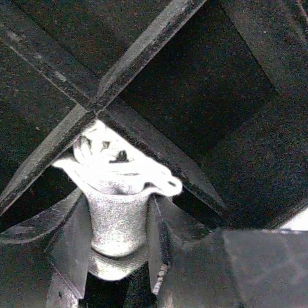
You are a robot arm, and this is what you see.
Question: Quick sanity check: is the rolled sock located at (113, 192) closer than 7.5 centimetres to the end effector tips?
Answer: yep

